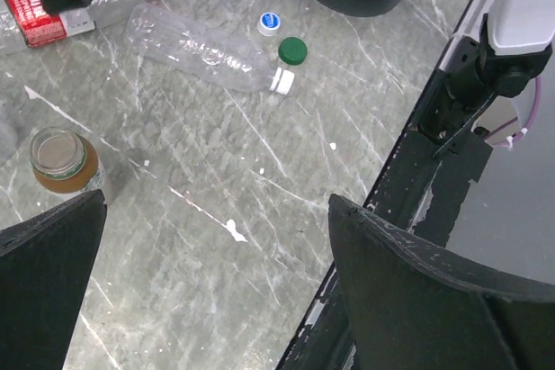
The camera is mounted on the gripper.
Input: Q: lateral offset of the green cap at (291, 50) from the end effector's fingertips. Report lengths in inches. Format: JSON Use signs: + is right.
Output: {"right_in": 3.5}
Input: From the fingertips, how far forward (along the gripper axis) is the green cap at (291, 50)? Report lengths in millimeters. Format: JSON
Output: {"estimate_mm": 379}
